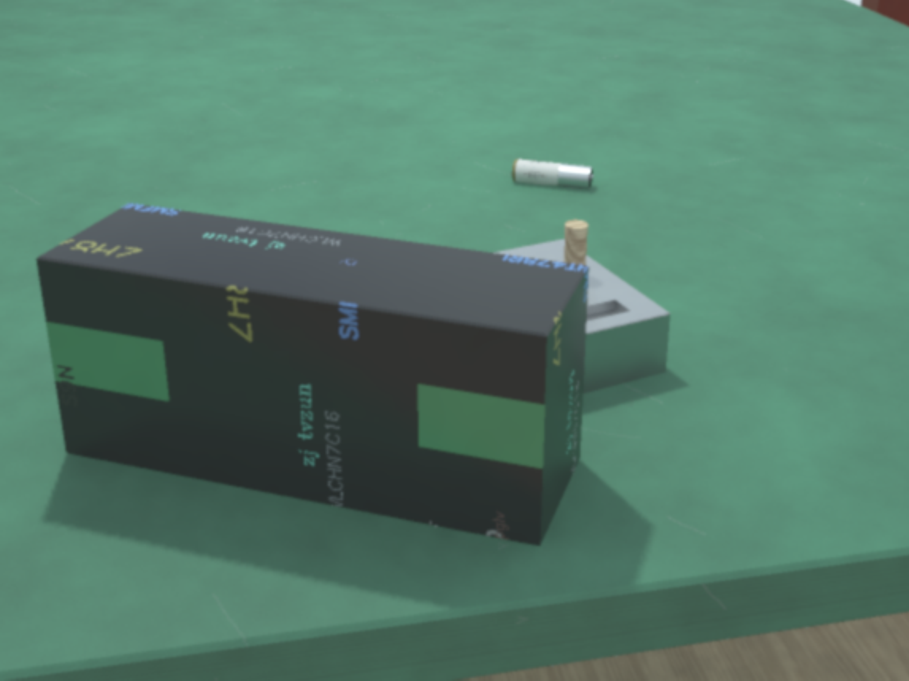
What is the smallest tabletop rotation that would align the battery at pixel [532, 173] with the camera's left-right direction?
17°
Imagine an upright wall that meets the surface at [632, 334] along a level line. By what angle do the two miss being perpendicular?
90°
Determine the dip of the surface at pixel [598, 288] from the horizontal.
0°
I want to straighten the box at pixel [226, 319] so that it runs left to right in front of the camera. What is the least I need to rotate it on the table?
19°
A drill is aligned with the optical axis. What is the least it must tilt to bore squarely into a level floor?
62°
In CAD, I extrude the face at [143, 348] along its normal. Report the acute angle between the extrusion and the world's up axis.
90°
